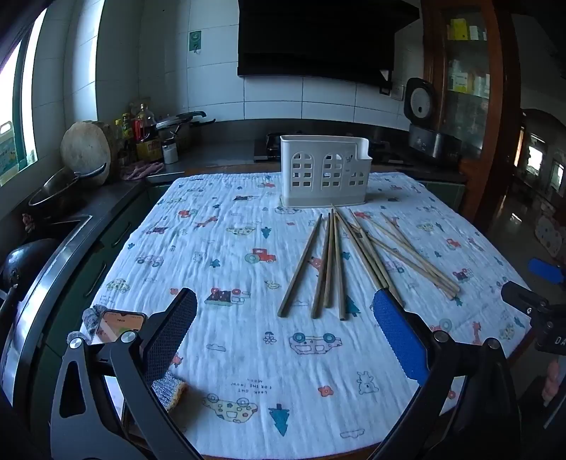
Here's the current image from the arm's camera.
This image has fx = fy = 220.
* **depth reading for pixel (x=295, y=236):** 36.8 centimeters
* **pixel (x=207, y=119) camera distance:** 108.6 centimeters
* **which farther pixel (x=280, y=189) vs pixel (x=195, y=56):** pixel (x=195, y=56)
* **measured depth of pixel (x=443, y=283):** 25.8 centimeters
